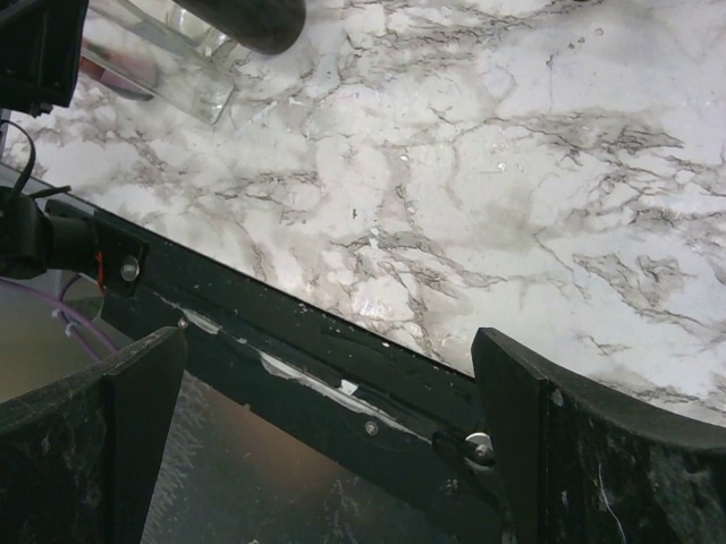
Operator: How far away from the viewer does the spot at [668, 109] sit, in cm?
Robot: 33.9 cm
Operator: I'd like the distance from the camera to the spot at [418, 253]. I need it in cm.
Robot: 41.6 cm
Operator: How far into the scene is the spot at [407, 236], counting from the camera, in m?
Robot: 0.420 m
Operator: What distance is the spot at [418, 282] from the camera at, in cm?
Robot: 41.6 cm
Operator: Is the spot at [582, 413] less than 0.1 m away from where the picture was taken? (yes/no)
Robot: yes
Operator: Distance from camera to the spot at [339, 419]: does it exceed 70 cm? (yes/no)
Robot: no
